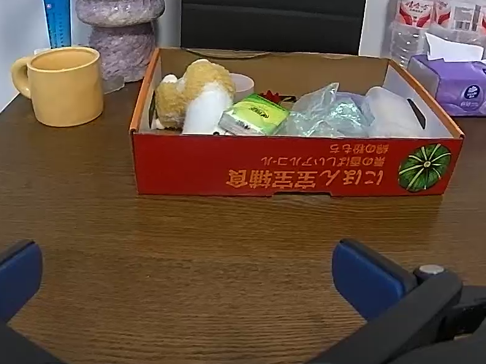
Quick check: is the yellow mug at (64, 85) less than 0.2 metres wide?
Yes.
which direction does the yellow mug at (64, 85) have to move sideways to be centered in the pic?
Right.
